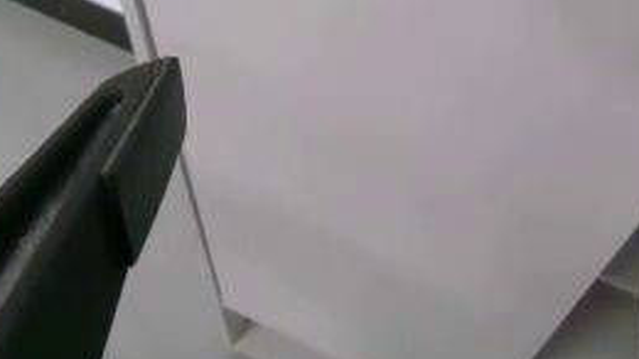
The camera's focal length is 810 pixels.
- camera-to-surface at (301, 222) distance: 53.4 cm.
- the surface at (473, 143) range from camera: 36.6 cm.
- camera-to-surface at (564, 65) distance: 29.7 cm.
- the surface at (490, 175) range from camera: 38.3 cm.
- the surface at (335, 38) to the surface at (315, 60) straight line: 2.4 cm.
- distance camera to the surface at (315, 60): 37.1 cm.
